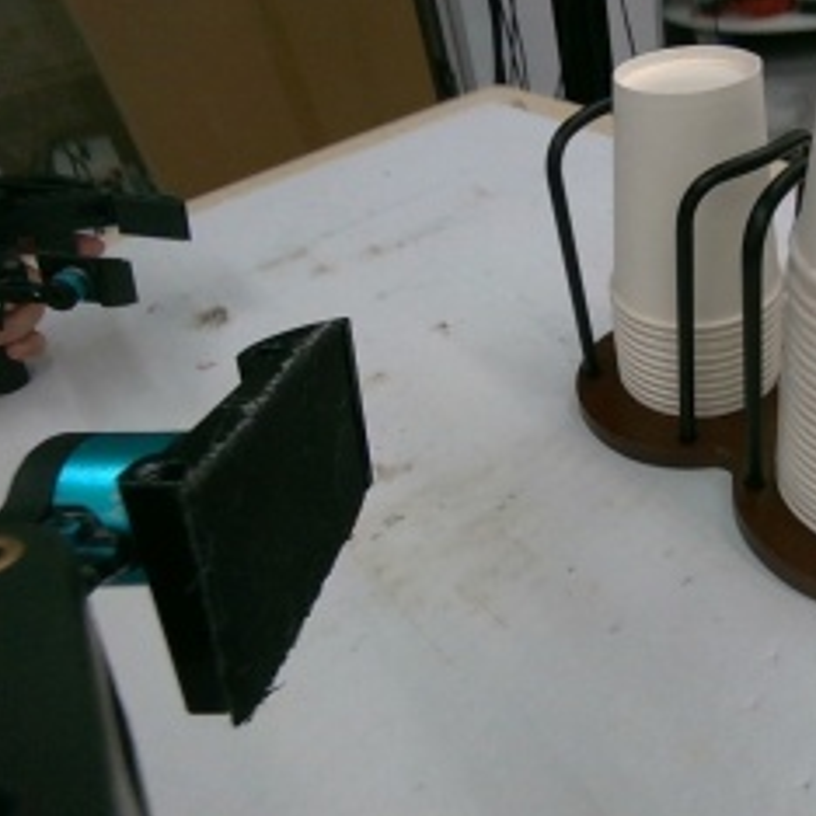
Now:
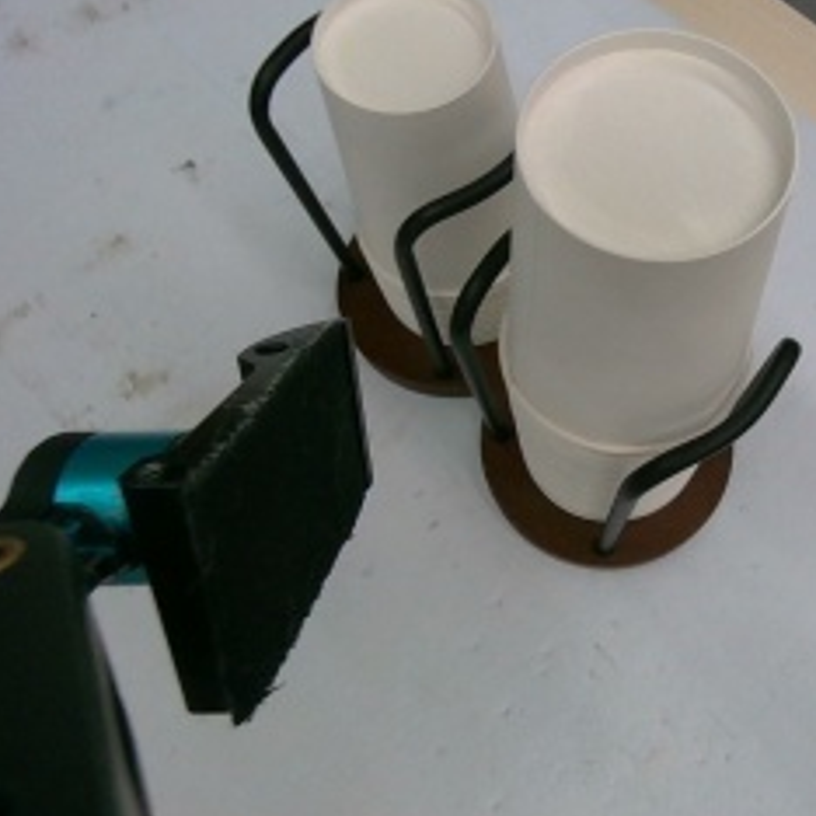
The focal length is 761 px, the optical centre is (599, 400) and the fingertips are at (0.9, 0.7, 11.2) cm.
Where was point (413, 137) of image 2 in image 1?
[698, 116]
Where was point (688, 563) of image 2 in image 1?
out of view
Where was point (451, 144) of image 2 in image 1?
[728, 127]
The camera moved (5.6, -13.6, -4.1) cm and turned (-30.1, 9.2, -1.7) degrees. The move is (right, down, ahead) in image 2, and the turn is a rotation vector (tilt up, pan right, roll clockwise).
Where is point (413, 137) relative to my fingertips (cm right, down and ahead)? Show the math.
In image 1: (698, 116)
Lens distortion: small
Corrected for the turn = (698, 116) rotated by (30.1, -9.2, 1.7) degrees = (609, -513)
Parallax in y = -513 - 137 = -650 px
Pixels from centre = -513 - 400 = -913 px
Depth = (focal length * move down - pixels from centre * move ahead) / parallax = (761 * (-13.6) - (-913) * (-4.1)) / (-650) = (-10349.6 - 3743.3) / (-650) = -14092.9 / (-650) = 21.7 cm
Right of the camera = (x - centre x) * depth / focal length = (413 - 599) * 21.7 / 761 = -5.3 cm
Down from the camera = (y - centre y) * depth / focal length = (137 - 400) * 21.7 / 761 = -7.5 cm
Offset = (right, down, depth) - fingertips = (-5.3, -7.5, 21.7) - (0.9, 0.7, 11.2) = (-6.2, -8.2, 10.5) cm
Would closing now pinch that exact spot? no
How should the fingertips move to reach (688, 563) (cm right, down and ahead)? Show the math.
In image 1: out of view, so can't triangulate
Estimated depth: about 31.7 cm
Right of the camera = (x - centre x) * depth / focal length = (688 - 599) * 31.7 / 761 = 3.7 cm
Down from the camera = (y - centre y) * depth / focal length = (563 - 400) * 31.7 / 761 = 6.8 cm
Offset = (right, down, depth) - fingertips = (3.7, 6.8, 31.7) - (0.9, 0.7, 11.2) = (2.8, 6.1, 20.5) cm
Would closing now pinch that exact spot? no
